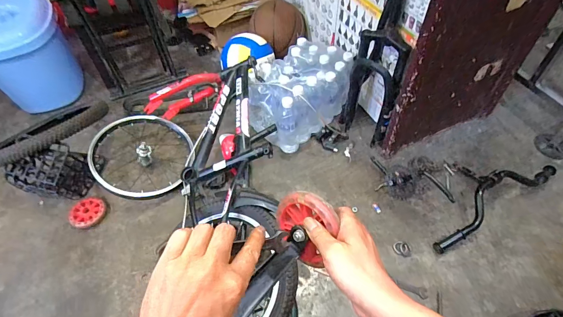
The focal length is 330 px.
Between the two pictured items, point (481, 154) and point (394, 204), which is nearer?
point (394, 204)

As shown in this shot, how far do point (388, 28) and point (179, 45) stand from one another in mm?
984

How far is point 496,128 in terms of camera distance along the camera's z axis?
1138 mm

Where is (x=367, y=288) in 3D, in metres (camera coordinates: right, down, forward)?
(0.089, 0.134, 0.338)

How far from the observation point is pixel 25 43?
46.79 inches

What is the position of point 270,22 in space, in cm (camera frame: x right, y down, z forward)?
(-4.4, -52.5, 126.5)

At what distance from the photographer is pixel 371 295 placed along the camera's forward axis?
0.34 meters

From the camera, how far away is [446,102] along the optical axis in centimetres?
102.7

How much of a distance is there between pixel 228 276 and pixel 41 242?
3.128ft

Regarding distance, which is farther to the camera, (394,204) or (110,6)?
(110,6)

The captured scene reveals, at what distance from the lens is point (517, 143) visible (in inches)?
43.53

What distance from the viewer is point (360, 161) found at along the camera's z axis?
1100 mm

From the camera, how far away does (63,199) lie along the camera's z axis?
1047 millimetres

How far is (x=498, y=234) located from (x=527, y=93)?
1.994ft

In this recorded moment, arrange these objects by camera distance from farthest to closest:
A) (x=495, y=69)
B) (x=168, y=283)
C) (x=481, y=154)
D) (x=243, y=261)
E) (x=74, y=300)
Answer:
(x=481, y=154), (x=495, y=69), (x=74, y=300), (x=243, y=261), (x=168, y=283)

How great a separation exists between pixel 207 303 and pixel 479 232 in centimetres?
90.6

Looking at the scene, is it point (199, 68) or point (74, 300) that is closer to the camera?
point (74, 300)

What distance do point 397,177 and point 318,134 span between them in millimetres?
304

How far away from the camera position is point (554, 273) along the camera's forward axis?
2.825 ft

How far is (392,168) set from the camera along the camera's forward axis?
1045mm

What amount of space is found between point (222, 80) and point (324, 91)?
0.34 m

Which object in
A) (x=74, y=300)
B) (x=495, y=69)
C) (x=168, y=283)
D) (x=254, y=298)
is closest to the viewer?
(x=168, y=283)

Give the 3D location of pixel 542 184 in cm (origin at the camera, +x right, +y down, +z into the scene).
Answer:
(80.5, 8.1, 100.9)
